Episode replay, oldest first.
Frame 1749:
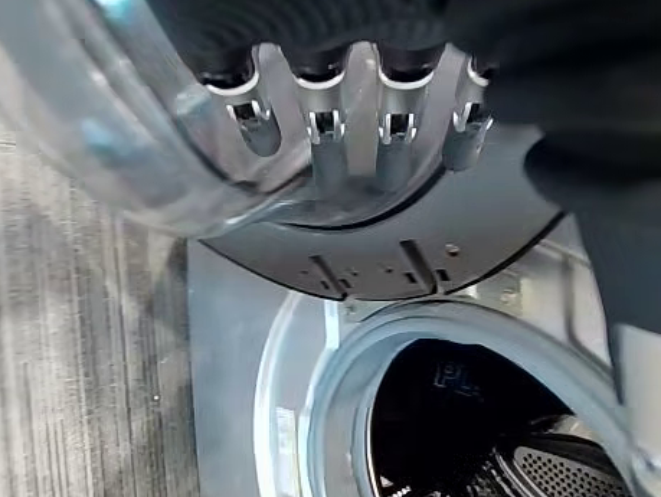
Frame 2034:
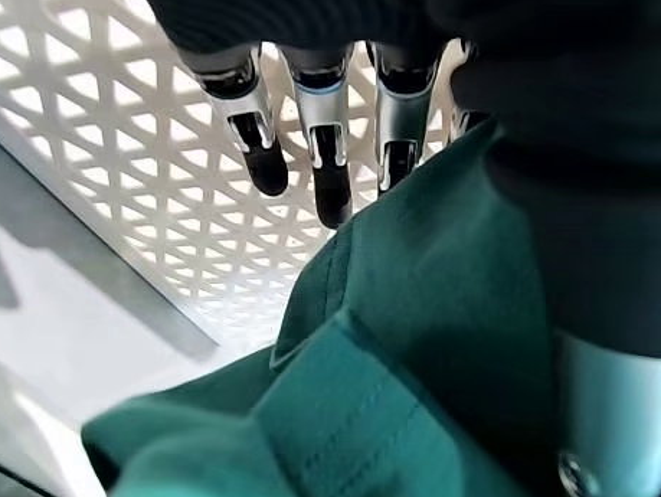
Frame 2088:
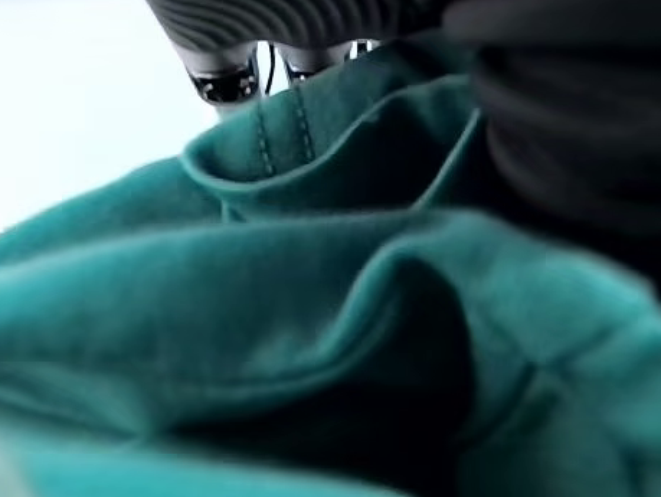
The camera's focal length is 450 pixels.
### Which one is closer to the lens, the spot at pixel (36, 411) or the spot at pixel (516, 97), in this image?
The spot at pixel (516, 97) sits closer.

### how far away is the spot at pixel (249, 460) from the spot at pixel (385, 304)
Best guess: 37 millimetres.

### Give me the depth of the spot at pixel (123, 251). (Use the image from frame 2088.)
Somewhere near 87 millimetres.

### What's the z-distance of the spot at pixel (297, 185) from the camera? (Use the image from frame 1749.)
Close to 275 millimetres.

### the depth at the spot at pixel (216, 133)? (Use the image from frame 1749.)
The depth is 258 millimetres.

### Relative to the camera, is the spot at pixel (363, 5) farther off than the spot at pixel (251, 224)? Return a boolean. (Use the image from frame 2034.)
false

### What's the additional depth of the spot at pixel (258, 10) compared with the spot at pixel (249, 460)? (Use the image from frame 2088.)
62 millimetres.

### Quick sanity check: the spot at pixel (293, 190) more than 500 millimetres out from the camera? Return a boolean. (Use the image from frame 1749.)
false

